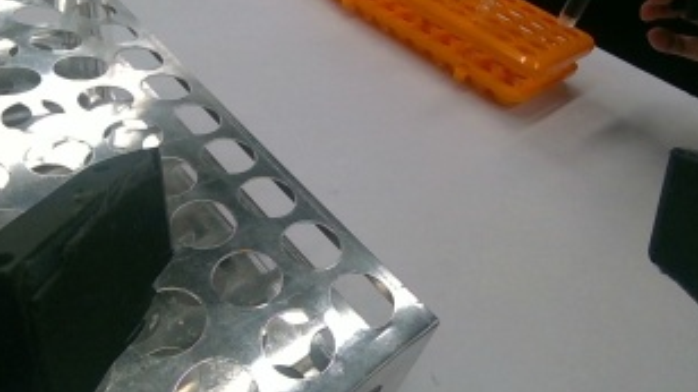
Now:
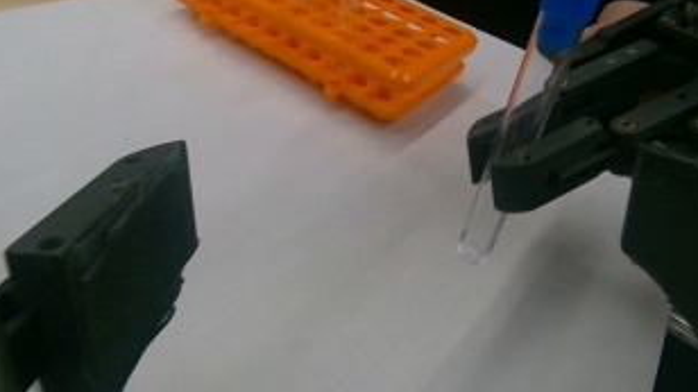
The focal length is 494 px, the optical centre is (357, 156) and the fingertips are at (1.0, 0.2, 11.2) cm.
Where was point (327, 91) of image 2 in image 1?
[457, 73]
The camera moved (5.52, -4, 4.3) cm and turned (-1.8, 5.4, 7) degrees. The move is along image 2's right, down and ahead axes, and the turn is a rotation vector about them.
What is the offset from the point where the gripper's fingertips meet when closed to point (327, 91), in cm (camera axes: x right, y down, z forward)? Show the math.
Same point in image 1: (457, 73)
Lens distortion: small
Corrected for the turn = (457, 73) rotated by (1.8, -5.4, -7) degrees = (398, 50)
Disparity in x = 398 − 327 = 71 px
Pixels from centre = 398 − 357 = 41 px
Depth = (focal length × move right − pixels from centre × move ahead) / disparity = (494 × 5.52 − 41 × 4.3) / 71 = (2726.88 − 176.3) / 71 = 2550.58 / 71 = 35.9 cm
Right of the camera = (x − centre x) × depth / focal length = (327 − 357) × 35.9 / 494 = -2.2 cm
Down from the camera = (y − centre y) × depth / focal length = (91 − 156) × 35.9 / 494 = -4.7 cm
Offset = (right, down, depth) − fingertips = (-2.2, -4.7, 35.9) − (1.0, 0.2, 11.2) = (-3.2, -4.9, 24.7) cm
Would closing now pinch that exact spot? no
